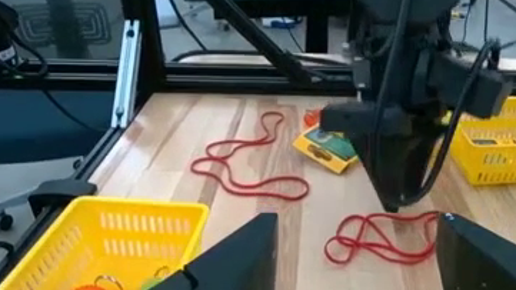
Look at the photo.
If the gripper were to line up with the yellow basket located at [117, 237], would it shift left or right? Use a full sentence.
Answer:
Relative to the end effector, the yellow basket located at [117, 237] falls on the left.
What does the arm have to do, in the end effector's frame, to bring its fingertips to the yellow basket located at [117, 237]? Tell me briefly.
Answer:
It's 17.3 cm left, 14.6 cm down and 23.8 cm forward.
